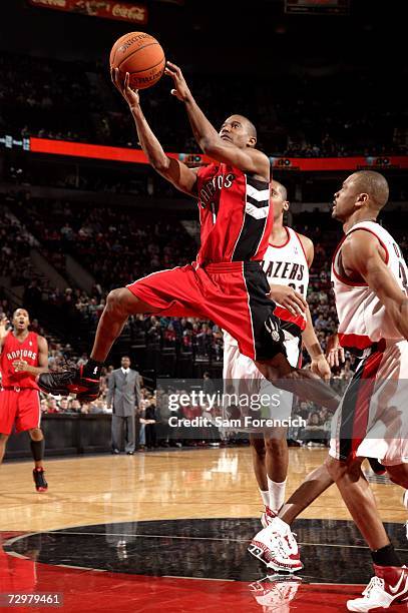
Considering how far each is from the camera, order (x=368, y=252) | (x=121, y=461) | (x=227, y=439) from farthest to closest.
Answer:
(x=227, y=439), (x=121, y=461), (x=368, y=252)

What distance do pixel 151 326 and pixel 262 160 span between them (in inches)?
563

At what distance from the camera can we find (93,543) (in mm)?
5027

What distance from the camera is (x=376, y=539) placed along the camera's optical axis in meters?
3.54

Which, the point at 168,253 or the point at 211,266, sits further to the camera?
the point at 168,253

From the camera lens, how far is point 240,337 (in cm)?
414

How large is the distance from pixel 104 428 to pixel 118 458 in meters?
1.57

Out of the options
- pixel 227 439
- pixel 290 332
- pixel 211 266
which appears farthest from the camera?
pixel 227 439

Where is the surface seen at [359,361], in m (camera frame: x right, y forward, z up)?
(0.74, 3.76, -0.26)

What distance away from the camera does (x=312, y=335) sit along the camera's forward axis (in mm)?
5070

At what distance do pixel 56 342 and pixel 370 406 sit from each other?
15.8 metres

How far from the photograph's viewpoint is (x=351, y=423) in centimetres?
356

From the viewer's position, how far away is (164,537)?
5.26 metres

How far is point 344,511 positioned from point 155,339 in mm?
11422

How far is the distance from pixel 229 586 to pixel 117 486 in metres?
5.10

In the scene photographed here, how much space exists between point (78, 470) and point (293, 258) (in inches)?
257

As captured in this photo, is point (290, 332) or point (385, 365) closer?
point (385, 365)

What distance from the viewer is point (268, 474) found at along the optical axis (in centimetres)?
512

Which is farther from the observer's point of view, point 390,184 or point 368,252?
point 390,184

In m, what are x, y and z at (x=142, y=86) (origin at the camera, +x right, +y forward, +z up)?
(-0.34, 4.42, 1.23)

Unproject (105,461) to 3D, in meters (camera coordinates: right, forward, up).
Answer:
(-1.56, 12.57, -2.47)

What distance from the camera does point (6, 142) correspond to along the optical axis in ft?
78.0

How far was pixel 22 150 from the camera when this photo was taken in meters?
24.2
